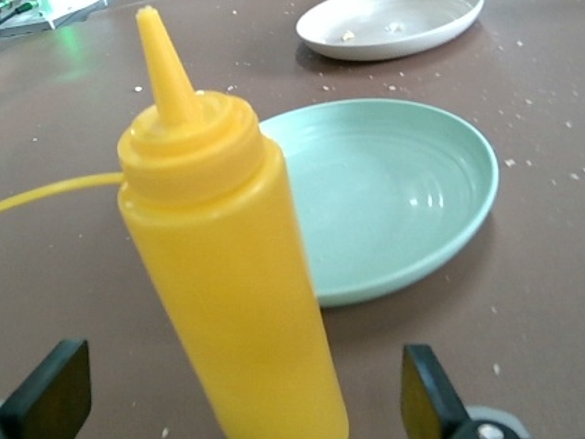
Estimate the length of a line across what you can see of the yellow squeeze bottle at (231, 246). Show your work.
Physical size ≈ 4.3 cm
Endpoints: (147, 267), (298, 230)
Size in the image = √((298 - 147)² + (267 - 230)²) = 155 px
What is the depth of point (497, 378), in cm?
22.3
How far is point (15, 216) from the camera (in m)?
0.428
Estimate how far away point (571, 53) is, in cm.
45.3
